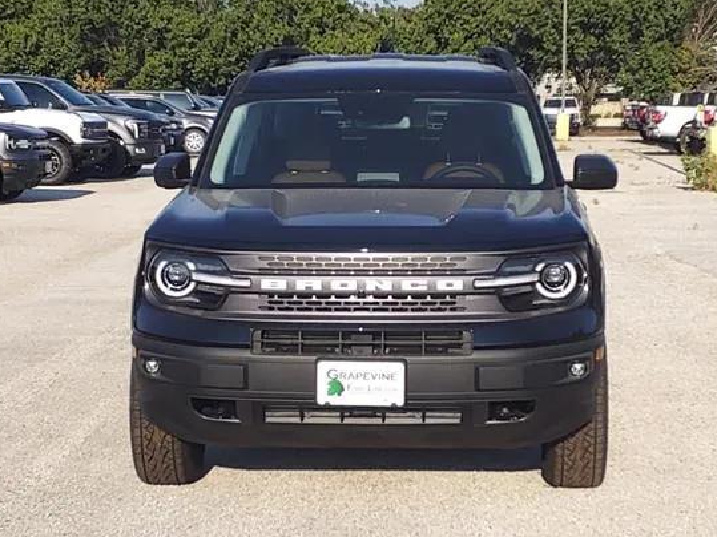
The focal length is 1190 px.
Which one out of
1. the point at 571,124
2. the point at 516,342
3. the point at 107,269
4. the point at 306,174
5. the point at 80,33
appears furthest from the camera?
the point at 80,33

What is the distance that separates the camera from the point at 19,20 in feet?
188

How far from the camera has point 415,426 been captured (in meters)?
4.34

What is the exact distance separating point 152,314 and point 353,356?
2.59 ft

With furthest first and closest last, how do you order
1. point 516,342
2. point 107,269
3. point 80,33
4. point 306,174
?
point 80,33, point 107,269, point 306,174, point 516,342

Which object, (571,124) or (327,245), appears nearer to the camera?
(327,245)

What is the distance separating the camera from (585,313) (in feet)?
14.3

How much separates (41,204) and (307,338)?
14661 millimetres

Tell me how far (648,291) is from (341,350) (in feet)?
20.3

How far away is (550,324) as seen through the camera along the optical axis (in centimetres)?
427

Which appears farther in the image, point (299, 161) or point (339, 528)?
point (299, 161)

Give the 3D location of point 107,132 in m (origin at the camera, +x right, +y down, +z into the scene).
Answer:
(-4.66, -2.53, 22.15)

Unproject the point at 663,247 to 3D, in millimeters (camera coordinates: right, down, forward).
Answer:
(3250, -220, 12676)

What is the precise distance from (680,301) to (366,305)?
580 centimetres

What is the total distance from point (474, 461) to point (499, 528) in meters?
0.78

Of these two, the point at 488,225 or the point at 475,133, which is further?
the point at 475,133

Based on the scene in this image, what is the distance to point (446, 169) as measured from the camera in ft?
17.9

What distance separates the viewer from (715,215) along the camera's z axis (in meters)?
15.7

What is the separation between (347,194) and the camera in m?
5.08

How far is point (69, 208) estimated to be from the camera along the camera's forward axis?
57.6 feet

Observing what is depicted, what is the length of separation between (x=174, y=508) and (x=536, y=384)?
158 centimetres

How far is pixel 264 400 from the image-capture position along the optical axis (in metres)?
4.27

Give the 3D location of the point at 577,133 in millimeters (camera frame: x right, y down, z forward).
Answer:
(8986, -5527, 48733)
